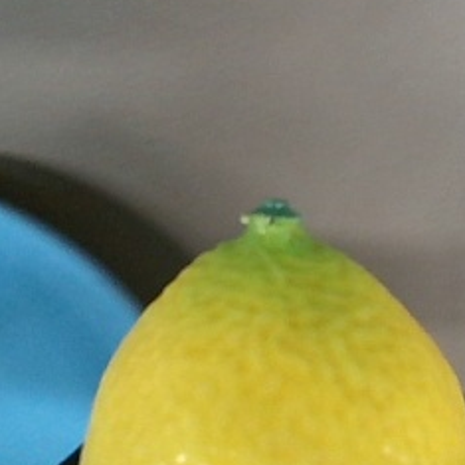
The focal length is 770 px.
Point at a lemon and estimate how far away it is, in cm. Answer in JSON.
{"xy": [276, 456], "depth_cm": 9.5}
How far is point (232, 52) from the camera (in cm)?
21.7
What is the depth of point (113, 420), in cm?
10.6
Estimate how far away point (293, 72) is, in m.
0.22
